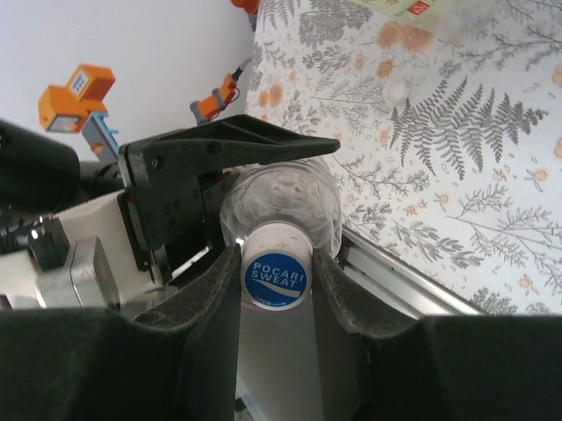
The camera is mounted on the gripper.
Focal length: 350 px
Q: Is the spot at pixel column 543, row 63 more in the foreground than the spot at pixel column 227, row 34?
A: yes
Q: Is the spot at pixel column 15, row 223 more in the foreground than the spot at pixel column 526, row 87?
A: yes
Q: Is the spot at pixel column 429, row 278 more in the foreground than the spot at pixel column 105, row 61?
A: yes
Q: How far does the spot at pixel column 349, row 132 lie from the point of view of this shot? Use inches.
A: 18.5
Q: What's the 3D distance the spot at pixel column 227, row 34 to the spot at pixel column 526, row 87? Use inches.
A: 22.2
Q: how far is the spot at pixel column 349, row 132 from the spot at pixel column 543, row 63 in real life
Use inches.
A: 8.9
